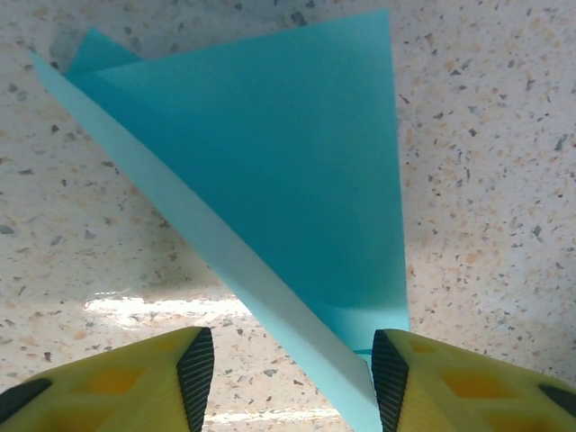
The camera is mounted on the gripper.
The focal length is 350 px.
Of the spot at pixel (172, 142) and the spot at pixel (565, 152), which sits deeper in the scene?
spot at pixel (565, 152)

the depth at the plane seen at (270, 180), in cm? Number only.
10.2

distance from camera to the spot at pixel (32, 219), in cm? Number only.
9.6

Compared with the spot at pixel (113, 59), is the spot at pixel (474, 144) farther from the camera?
Yes.

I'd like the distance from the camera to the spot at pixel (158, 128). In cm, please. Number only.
9.4

